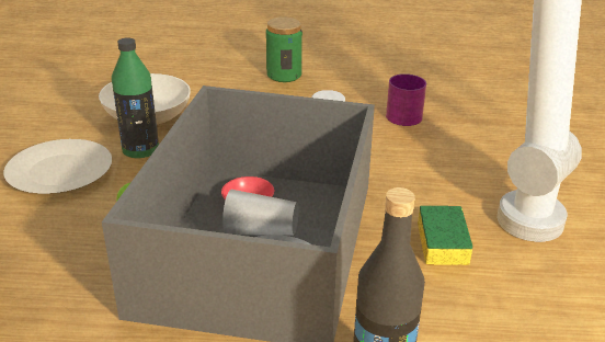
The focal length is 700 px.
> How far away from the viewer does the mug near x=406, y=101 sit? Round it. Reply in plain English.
Approximately 1.44 m.
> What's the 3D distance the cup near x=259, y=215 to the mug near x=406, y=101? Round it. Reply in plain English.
roughly 0.50 m
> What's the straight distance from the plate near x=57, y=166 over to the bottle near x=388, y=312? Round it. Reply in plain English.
It's about 0.79 m.
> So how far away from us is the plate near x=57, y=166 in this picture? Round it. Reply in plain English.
About 1.31 m.
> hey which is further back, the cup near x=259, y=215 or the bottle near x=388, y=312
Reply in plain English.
Probably the cup.
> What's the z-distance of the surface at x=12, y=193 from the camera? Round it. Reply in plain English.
Roughly 1.24 m.
